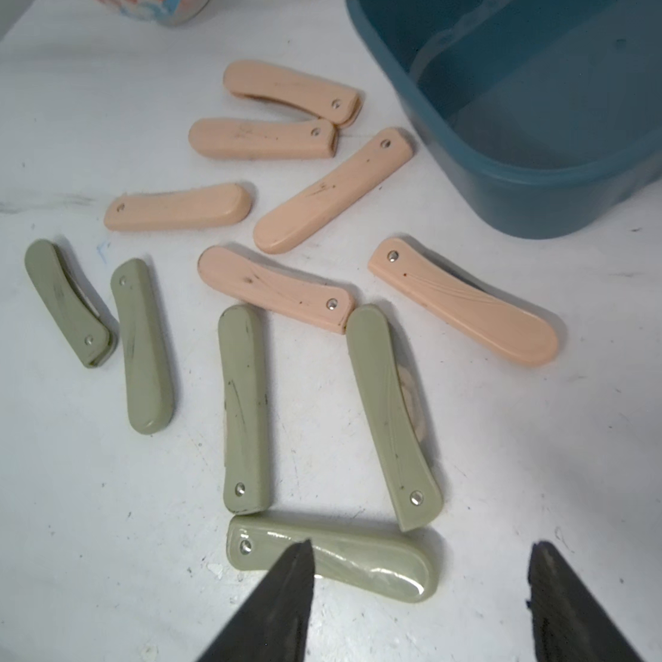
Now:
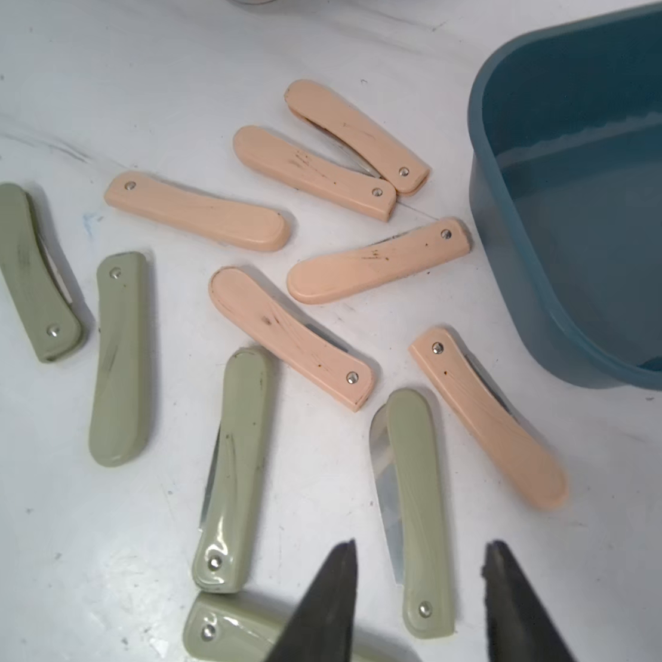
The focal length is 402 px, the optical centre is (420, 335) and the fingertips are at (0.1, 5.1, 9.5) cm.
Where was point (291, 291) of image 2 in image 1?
[260, 247]
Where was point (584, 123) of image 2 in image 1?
out of view
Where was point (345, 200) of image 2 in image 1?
[290, 150]
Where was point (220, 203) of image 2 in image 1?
[188, 194]
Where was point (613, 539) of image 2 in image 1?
[621, 382]
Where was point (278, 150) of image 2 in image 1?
[224, 130]
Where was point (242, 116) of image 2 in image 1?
[193, 116]
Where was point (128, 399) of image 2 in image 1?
[150, 376]
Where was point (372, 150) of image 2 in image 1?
[304, 96]
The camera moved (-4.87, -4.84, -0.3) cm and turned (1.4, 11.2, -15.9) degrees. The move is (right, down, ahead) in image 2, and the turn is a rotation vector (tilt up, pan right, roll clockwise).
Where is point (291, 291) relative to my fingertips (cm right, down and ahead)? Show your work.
Match in image 1: (260, 247)
Lens distortion: small
Corrected for the turn = (260, 247) rotated by (-1.4, -11.2, 15.9) degrees = (196, 194)
Disparity in y = 194 - 291 = -97 px
Pixels from centre = 194 - 335 = -141 px
Depth = (focal length * move down - pixels from centre * move ahead) / disparity = (402 * (-4.84) - (-141) * (-0.3)) / (-97) = (-1945.68 - 42.3) / (-97) = -1987.98 / (-97) = 20.5 cm
Right of the camera = (x - centre x) * depth / focal length = (291 - 420) * 20.5 / 402 = -6.6 cm
Down from the camera = (y - centre y) * depth / focal length = (291 - 335) * 20.5 / 402 = -2.2 cm
Offset = (right, down, depth) - fingertips = (-6.6, -2.2, 20.5) - (0.1, 5.1, 9.5) = (-6.7, -7.3, 11.0) cm
If I closed now, would that point be between the fingertips? no
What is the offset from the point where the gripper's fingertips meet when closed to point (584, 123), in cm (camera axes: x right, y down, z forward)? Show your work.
Match in image 1: out of view, so can't triangulate
Estimated depth ~ 24.4 cm
Right of the camera ~ 10.0 cm
Down from the camera ~ -12.0 cm
Offset = (right, down, depth) - fingertips = (10.0, -12.0, 24.4) - (0.1, 5.1, 9.5) = (9.9, -17.1, 14.9) cm
If I closed now, would that point be between the fingertips? no
